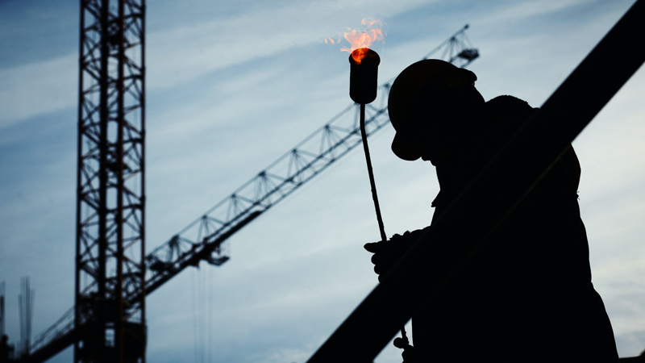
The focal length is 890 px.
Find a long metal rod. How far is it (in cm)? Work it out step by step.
Position in the image: (373, 187)
Endpoints: (360, 105), (404, 339)
Span in the image = sqrt((404 - 360)**2 + (339 - 105)**2) = 238 px
True span ~ 60.1 cm
Distance from the camera = focal length * true span / span in the image = 890 * 60.1 / 238 = 224.7 cm
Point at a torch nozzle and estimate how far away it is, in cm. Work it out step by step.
Position in the image: (363, 75)
Endpoints: (363, 104), (364, 47)
Span in the image = sqrt((364 - 363)**2 + (104 - 47)**2) = 57 px
True span ~ 13.1 cm
Distance from the camera = focal length * true span / span in the image = 890 * 13.1 / 57 = 204.5 cm
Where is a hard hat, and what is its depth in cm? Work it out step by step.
Position in the image: (411, 98)
Endpoints: (392, 150), (445, 61)
Span in the image = sqrt((445 - 392)**2 + (150 - 61)**2) = 104 px
True span ~ 29.2 cm
Distance from the camera = focal length * true span / span in the image = 890 * 29.2 / 104 = 249.9 cm
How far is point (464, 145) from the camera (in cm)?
235.5
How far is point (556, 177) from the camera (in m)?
2.094
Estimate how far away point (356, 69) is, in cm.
207.1
